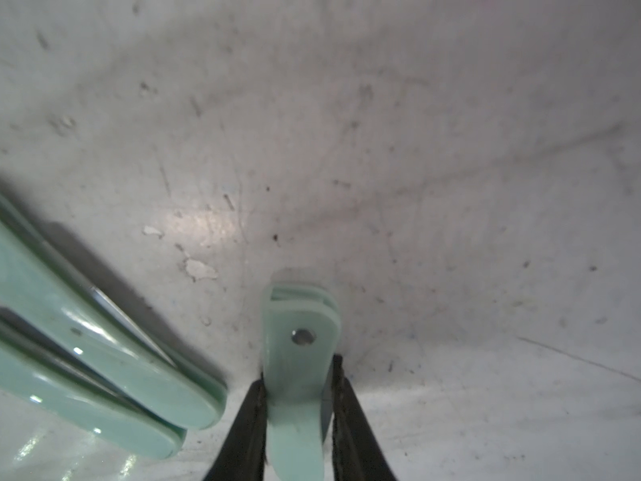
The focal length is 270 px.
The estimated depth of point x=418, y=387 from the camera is 96 millimetres.
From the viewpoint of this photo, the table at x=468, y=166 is 60 millimetres away.
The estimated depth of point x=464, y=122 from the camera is 56 millimetres.
